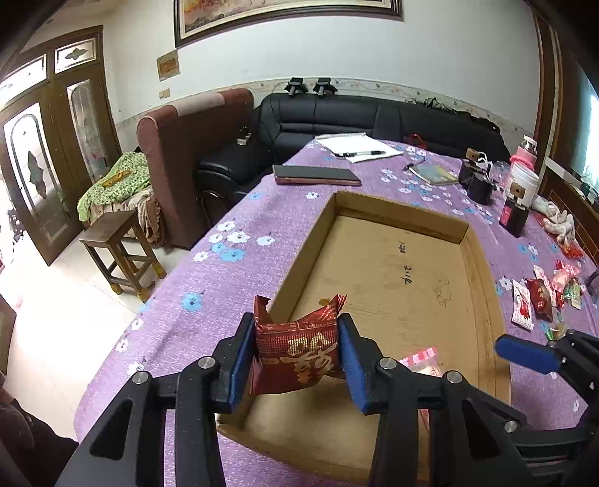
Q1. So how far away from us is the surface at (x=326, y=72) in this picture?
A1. 124.9 centimeters.

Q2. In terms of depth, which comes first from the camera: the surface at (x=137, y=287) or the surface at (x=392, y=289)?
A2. The surface at (x=392, y=289).

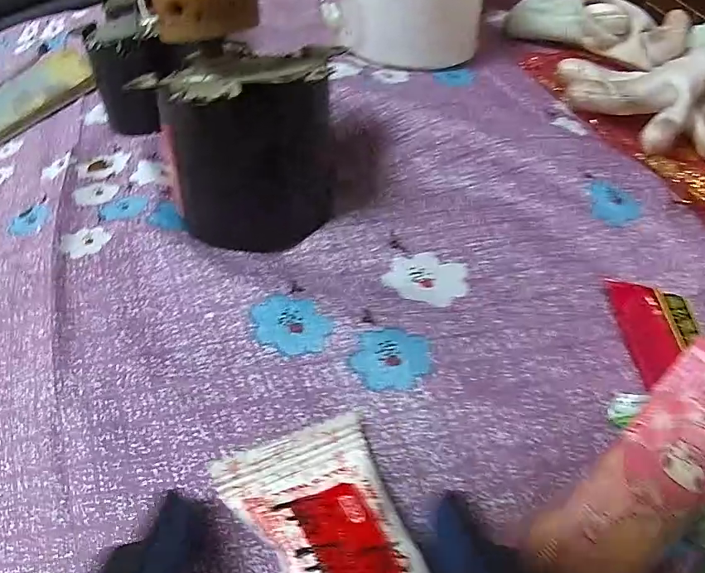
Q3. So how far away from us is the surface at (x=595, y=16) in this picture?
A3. 27.2 centimeters.

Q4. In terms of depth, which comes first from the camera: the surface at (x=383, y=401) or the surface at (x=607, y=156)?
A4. The surface at (x=383, y=401).

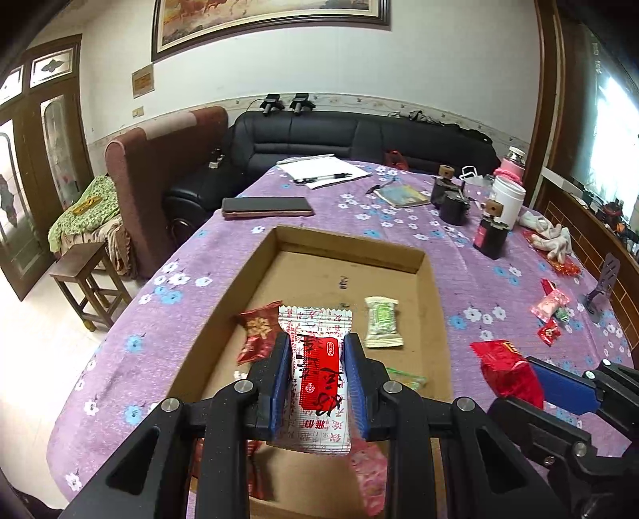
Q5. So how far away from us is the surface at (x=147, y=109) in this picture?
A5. 145.4 centimeters.

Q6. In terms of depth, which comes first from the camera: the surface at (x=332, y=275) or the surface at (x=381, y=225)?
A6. The surface at (x=332, y=275).

